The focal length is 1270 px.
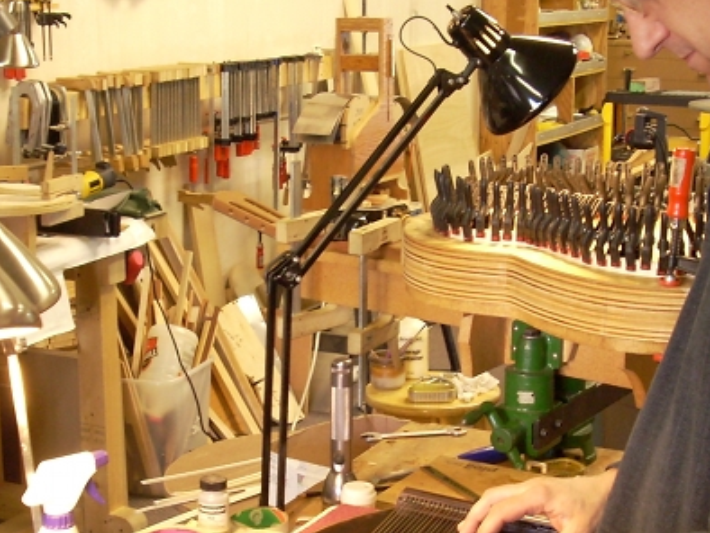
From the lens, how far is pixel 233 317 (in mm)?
5086

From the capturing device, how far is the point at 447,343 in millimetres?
4459

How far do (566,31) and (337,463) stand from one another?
19.0ft

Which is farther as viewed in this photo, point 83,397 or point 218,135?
point 218,135

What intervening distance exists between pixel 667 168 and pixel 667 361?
1.87 meters

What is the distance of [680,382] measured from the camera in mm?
1130

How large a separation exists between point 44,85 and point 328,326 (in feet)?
3.97

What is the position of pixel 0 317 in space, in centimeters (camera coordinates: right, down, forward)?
(-23, 3, 83)

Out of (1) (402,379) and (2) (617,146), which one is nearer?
(1) (402,379)

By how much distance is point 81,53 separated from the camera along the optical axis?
4374 mm

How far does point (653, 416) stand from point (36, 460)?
131 inches

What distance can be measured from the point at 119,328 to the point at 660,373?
3.44m

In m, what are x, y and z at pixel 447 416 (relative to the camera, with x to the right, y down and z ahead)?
(0.25, 0.41, 3.41)

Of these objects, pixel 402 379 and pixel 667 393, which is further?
pixel 402 379

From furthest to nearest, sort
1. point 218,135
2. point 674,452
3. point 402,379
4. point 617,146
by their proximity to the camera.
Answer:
point 617,146 → point 218,135 → point 402,379 → point 674,452

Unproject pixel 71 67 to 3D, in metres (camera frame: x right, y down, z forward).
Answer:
(-0.95, -0.67, 4.32)

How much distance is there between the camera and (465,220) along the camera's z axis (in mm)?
2788

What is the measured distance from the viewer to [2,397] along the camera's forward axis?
13.8 feet

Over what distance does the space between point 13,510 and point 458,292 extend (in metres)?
2.10

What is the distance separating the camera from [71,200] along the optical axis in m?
3.47

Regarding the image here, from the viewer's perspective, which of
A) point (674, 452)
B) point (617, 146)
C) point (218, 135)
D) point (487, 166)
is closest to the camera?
point (674, 452)

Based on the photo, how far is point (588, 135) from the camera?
24.4 feet

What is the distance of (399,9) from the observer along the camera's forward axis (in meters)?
6.48
